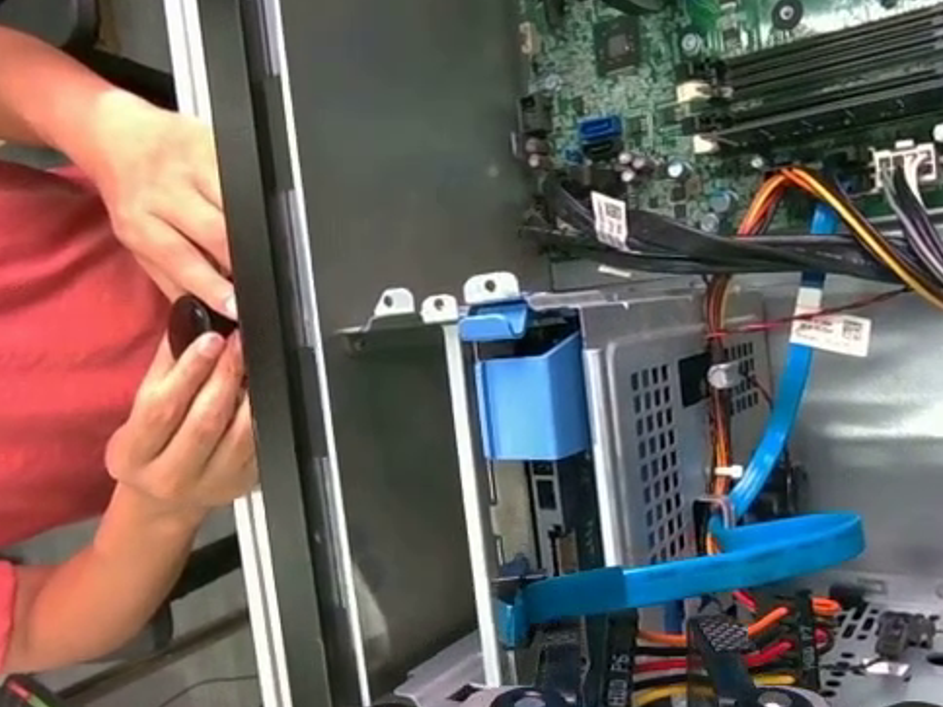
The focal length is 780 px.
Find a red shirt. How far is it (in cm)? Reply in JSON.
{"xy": [67, 314], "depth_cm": 65.1}
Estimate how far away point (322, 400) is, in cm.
22.1
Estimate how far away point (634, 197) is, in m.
0.328
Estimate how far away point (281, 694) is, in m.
0.531
